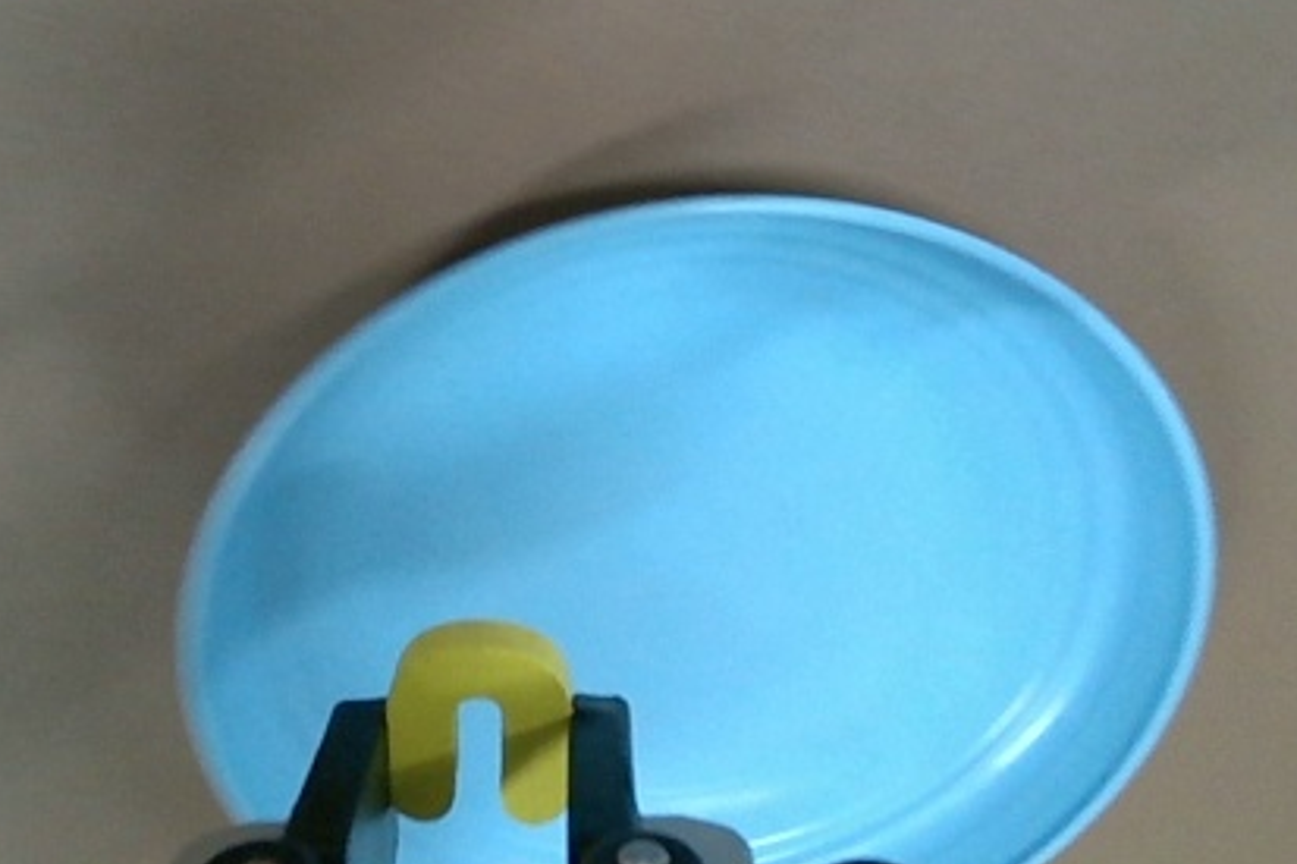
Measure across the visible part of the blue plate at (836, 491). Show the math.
True span ≈ 18.4 cm
Edges: (233, 467), (1207, 601)
Span in pixels = √((1207 − 233)² + (601 − 467)²) = 983 px
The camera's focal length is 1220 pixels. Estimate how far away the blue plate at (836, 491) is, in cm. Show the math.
Depth = focal length × true span ÷ span in pixels = 1220 × 18.4 ÷ 983 = 22.8 cm
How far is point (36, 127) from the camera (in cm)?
20.4
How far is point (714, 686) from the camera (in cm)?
26.4
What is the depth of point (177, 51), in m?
0.199
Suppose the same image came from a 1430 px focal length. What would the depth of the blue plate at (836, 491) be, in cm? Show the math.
Depth = focal length × true span ÷ span in pixels = 1430 × 18.4 ÷ 983 = 26.8 cm
